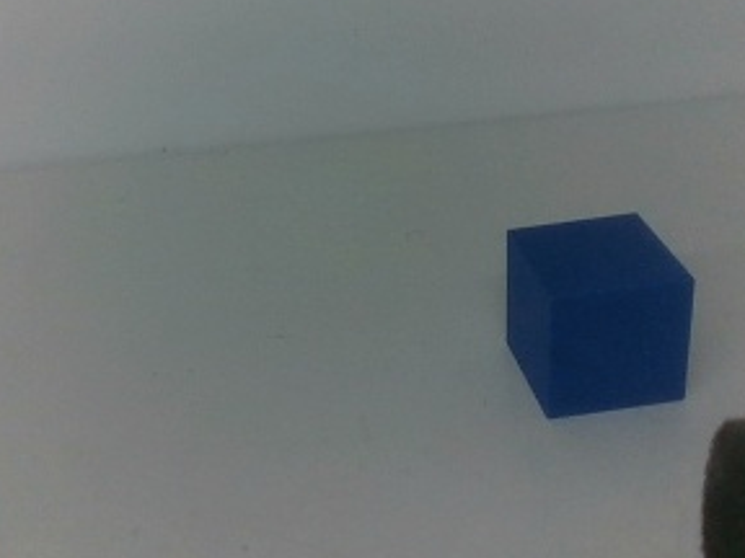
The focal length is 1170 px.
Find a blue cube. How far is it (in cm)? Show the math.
Position in the image: (598, 334)
Edges: (508, 327), (693, 302)
Apparent span = √((693 − 508)² + (327 − 302)²) = 187 px
True span ≈ 6.8 cm
Distance from the camera = focal length × true span ÷ apparent span = 1170 × 6.8 ÷ 187 = 42.5 cm
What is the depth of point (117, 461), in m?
0.41
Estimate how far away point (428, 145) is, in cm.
61.7
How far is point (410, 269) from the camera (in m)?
0.51
